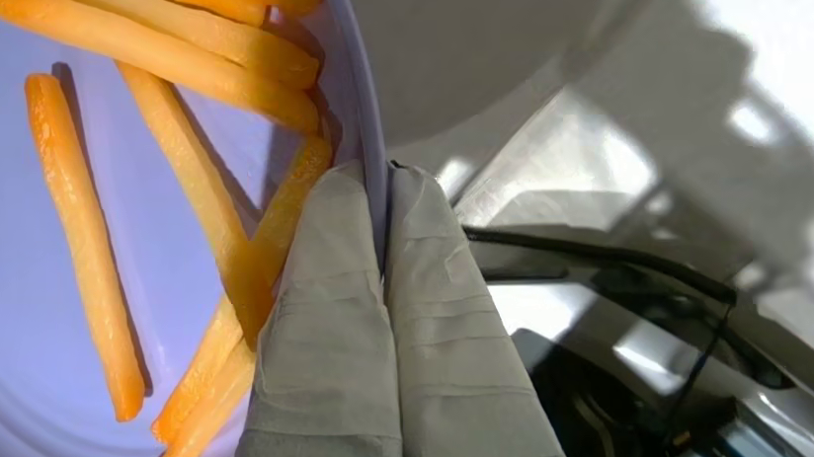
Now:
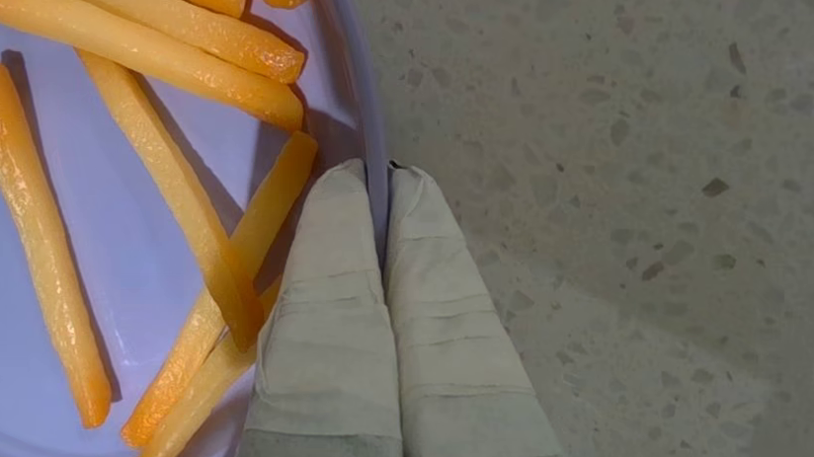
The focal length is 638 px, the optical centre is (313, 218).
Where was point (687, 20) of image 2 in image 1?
out of view
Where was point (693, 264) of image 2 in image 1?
out of view
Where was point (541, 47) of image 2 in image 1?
out of view
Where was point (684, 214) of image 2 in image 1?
out of view
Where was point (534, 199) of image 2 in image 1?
out of view
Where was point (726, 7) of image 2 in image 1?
out of view
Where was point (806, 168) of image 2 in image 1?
out of view
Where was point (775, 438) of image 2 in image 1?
out of view
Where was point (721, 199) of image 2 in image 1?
out of view
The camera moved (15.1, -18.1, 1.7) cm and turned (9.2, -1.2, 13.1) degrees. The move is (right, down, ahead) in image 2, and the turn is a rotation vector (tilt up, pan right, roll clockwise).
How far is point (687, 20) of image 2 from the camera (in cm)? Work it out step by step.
Same point in image 1: out of view, so can't triangulate
Depth ~ 11.1 cm
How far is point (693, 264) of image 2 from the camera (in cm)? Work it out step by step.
Same point in image 1: out of view, so can't triangulate
Depth ~ 11.8 cm
